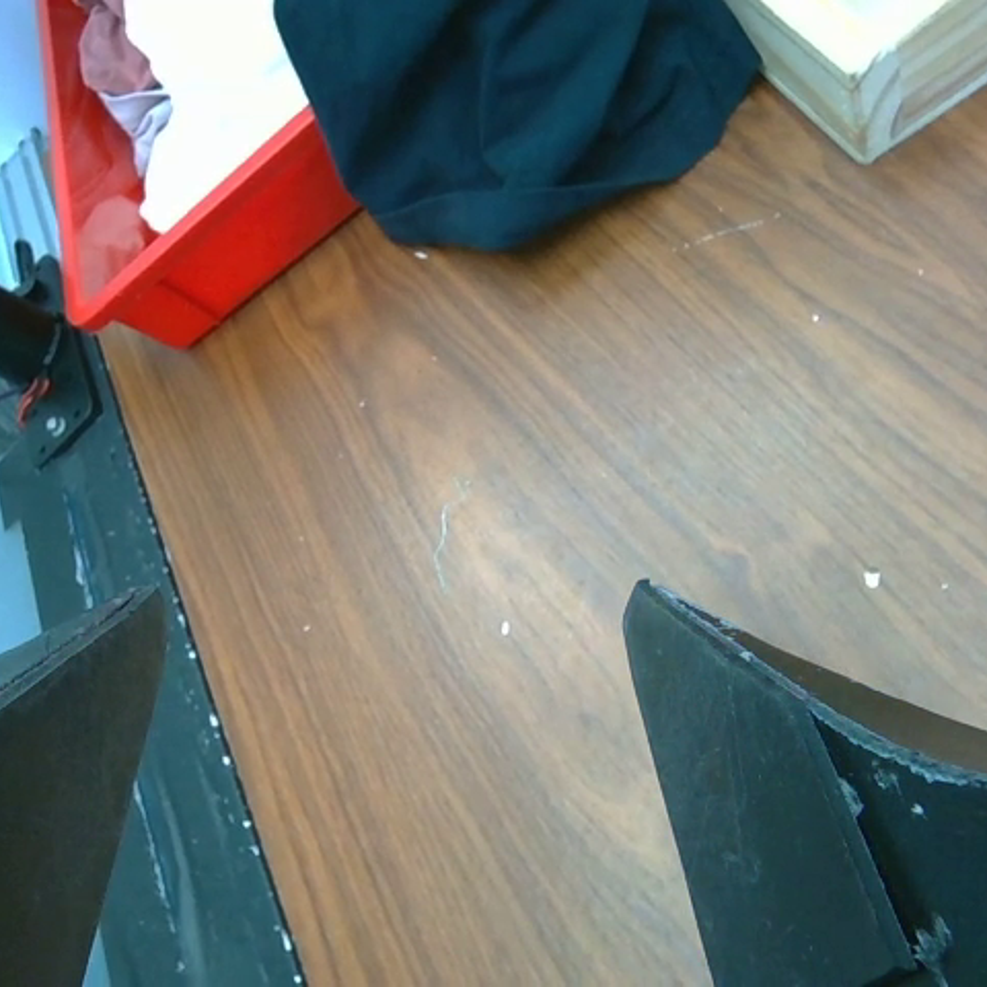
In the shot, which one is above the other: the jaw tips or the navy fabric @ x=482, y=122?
the navy fabric @ x=482, y=122
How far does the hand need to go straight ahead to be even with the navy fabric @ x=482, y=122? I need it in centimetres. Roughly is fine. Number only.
28
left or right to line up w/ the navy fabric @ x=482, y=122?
right
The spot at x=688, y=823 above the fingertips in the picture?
no
